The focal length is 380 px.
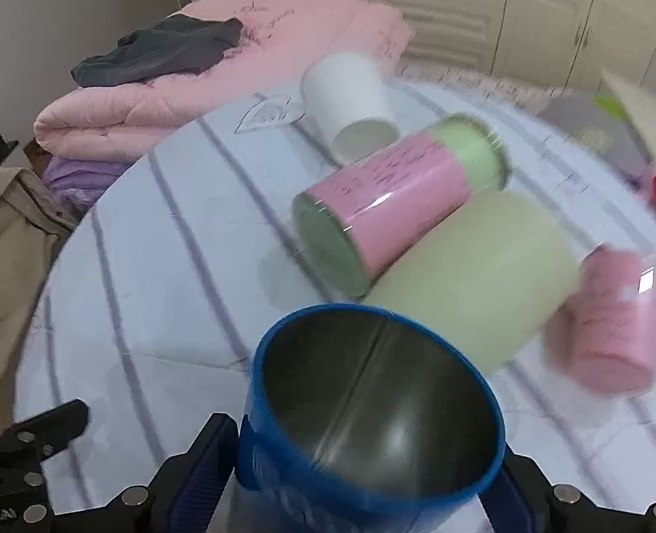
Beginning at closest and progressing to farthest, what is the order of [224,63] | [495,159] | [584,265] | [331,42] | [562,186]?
[584,265] < [495,159] < [562,186] < [224,63] < [331,42]

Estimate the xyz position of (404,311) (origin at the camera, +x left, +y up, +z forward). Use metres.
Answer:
(-0.031, -0.018, 0.152)

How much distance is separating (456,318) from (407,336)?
0.042 meters

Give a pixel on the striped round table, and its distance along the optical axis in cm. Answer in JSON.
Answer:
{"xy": [160, 296], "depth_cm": 23.4}

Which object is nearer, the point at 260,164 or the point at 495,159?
the point at 495,159

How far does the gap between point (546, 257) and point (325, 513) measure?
147 millimetres

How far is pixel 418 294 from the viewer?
0.155 m

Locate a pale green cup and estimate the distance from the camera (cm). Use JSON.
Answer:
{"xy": [484, 265], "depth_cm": 15.5}

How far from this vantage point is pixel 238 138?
13.00 inches

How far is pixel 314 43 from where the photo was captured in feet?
2.970

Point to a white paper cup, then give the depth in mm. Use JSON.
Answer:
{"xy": [349, 100], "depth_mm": 265}

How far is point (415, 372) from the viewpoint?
0.374 feet

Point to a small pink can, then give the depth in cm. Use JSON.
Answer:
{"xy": [618, 320], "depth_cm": 15.3}

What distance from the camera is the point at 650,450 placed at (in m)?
0.148

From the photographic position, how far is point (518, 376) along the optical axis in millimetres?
188

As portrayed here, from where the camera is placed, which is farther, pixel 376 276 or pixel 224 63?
pixel 224 63

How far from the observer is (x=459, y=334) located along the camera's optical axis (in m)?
0.146

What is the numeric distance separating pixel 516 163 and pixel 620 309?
0.182m

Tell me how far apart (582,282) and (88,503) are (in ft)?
1.050

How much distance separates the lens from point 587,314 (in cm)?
17.3

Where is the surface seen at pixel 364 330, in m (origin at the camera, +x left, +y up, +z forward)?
(-0.011, -0.020, 0.116)
